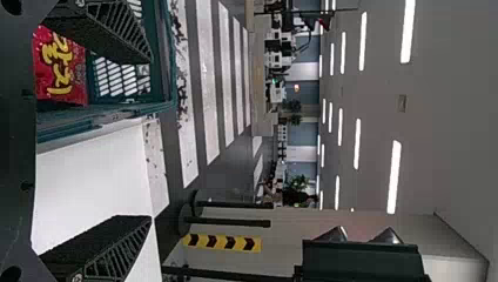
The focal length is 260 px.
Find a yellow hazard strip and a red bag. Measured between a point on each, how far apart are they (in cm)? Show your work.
Yellow hazard strip: pixel (242, 243), depth ≈ 243.2 cm
Red bag: pixel (58, 53), depth ≈ 32.4 cm
Gap in the image plane ≈ 112.3 cm
Depth gap = 243.2 - 32.4 = 210.8 cm
Distance = √(gap in the image plane² + depth gap²) = √(112.3² + 210.8²) = 238.8 cm
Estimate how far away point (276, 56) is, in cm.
856.7
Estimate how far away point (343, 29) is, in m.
7.773
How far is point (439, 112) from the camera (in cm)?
275.7
